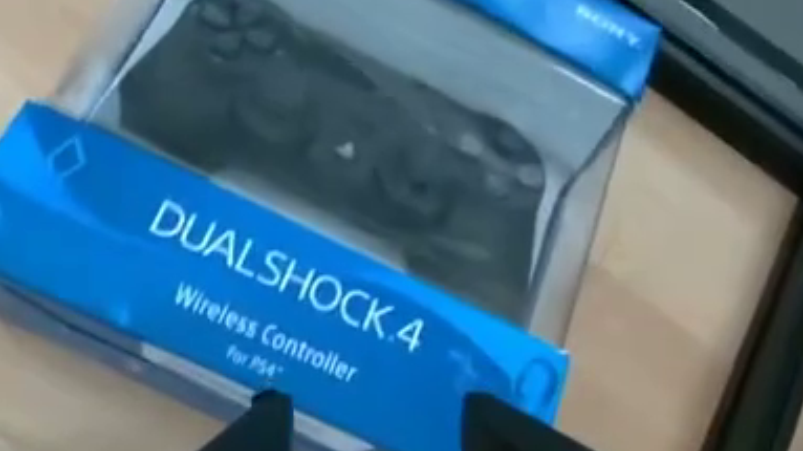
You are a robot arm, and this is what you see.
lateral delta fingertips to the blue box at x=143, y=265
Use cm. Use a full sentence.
The TCP must translate sideways to align with the blue box at x=143, y=265, by 5.8 cm to the left.

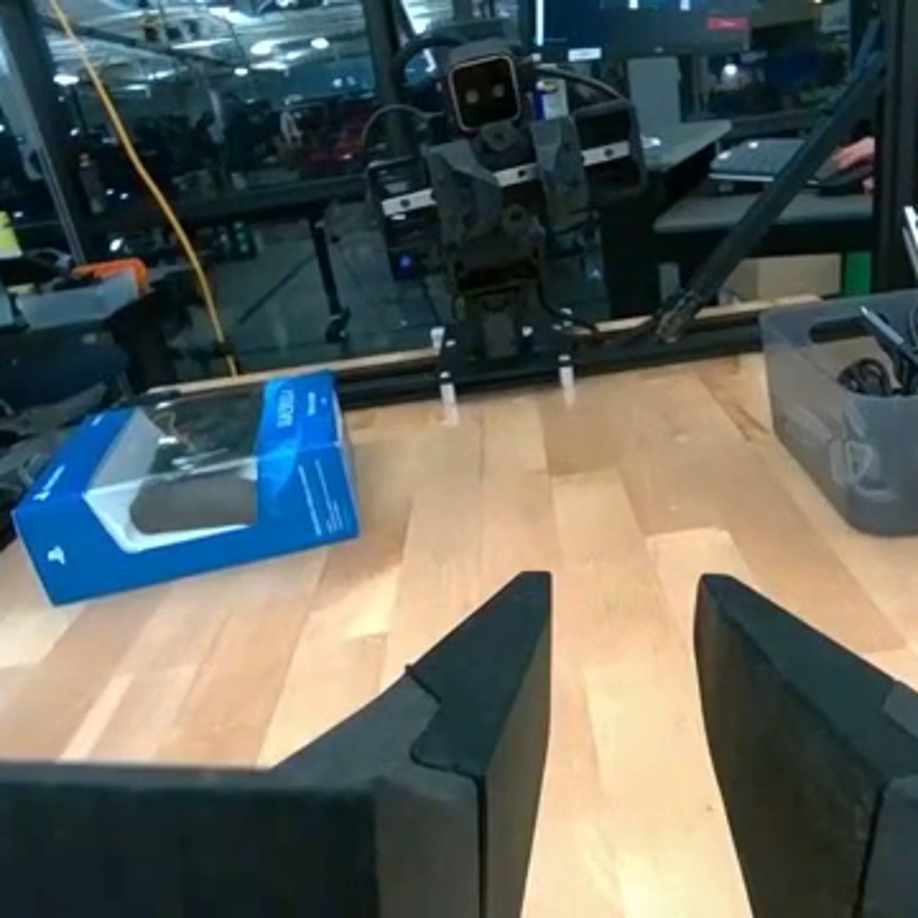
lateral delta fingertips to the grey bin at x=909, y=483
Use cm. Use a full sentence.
The TCP must translate sideways to align with the grey bin at x=909, y=483, by 17.6 cm to the right.

